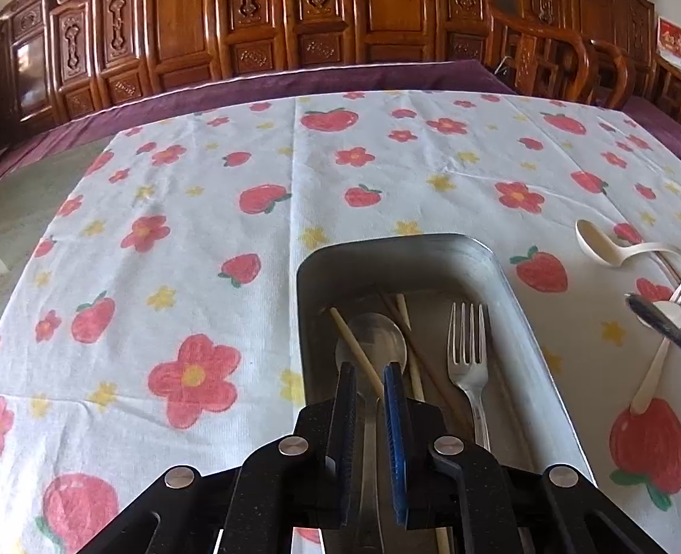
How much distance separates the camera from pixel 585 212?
326 millimetres

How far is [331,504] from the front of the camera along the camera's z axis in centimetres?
6.4

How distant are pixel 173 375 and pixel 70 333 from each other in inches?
4.90

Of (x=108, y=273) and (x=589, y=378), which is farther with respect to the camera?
(x=108, y=273)

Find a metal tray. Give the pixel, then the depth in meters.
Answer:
(522, 330), 0.182 meters

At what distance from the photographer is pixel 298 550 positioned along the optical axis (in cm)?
15.4

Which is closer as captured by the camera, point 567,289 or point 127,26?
point 567,289

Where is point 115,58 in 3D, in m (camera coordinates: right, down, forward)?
(-0.808, -0.759, 0.958)

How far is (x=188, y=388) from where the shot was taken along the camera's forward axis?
0.732ft

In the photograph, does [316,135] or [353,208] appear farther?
[316,135]

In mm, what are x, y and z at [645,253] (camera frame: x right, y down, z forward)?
(307, -25, 282)

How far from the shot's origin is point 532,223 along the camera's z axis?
0.315 metres

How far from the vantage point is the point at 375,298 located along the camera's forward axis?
0.839ft

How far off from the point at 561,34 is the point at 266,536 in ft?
3.222

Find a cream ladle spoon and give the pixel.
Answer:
[601, 246]

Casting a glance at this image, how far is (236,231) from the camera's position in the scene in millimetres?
326

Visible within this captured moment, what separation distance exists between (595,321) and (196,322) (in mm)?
305

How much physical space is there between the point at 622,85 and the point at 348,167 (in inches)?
29.29

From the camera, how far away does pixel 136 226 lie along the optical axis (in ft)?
1.120
